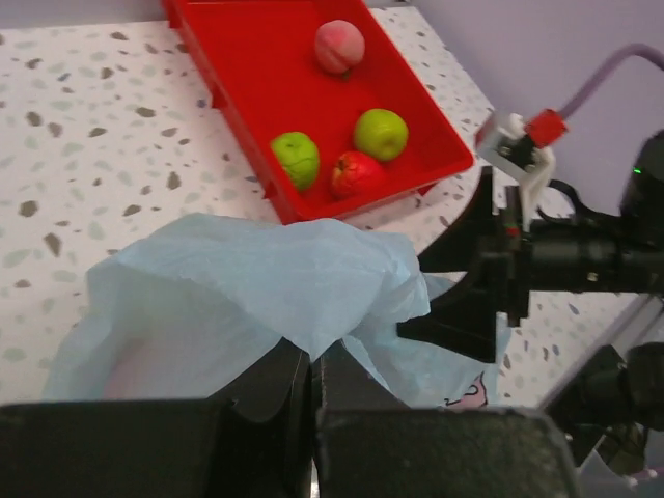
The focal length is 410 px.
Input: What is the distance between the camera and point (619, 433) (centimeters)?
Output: 53.0 cm.
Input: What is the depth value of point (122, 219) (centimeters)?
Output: 42.1 cm.
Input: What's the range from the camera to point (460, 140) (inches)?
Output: 22.0 in.
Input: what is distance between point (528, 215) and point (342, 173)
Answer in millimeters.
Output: 258 mm.
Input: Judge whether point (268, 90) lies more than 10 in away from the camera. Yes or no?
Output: Yes.
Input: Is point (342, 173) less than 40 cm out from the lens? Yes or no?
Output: No.
